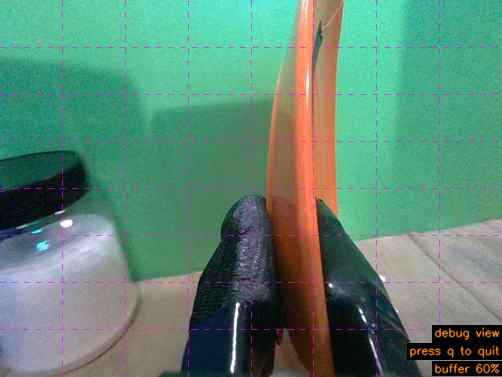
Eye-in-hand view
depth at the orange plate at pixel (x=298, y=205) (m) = 0.06
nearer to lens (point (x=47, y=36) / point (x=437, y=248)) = point (x=47, y=36)
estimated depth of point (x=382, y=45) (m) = 0.31
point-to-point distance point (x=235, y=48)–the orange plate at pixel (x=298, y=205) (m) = 0.27
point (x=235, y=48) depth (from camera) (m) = 0.29
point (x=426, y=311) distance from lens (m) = 0.30
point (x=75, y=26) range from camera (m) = 0.27
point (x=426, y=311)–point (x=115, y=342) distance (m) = 0.29
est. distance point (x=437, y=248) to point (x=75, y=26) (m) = 0.44
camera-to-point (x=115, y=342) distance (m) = 0.30
